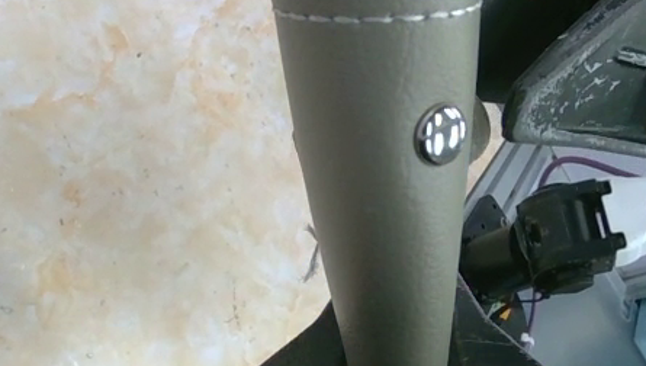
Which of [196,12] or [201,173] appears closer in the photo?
[201,173]

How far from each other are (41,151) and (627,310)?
0.772 meters

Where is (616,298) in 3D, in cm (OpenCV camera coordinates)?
(40.5, 16.0, 81.9)

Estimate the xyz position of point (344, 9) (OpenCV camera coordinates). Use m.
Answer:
(0.002, -0.017, 0.062)

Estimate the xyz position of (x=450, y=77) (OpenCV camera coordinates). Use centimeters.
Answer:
(1.4, -1.1, 6.6)

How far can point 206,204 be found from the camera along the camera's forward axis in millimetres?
426

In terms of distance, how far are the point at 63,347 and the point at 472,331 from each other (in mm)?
289

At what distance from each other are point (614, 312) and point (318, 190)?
84.9cm

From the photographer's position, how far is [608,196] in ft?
1.594

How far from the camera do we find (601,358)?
0.732 m

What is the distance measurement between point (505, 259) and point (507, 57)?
40.3 cm

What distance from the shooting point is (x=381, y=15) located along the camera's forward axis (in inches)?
2.40

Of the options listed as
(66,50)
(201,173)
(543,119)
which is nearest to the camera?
(543,119)

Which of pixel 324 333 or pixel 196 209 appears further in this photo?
pixel 196 209

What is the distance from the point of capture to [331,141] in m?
0.068

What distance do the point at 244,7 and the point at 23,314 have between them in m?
0.290

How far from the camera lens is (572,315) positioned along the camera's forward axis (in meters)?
0.717

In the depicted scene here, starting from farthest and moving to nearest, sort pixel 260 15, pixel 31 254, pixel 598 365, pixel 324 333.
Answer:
1. pixel 598 365
2. pixel 260 15
3. pixel 31 254
4. pixel 324 333

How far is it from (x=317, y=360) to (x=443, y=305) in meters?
0.022

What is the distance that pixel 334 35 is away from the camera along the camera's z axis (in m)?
0.063

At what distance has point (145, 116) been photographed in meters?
0.417

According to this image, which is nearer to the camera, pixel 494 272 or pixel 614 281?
pixel 494 272

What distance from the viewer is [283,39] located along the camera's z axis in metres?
0.068
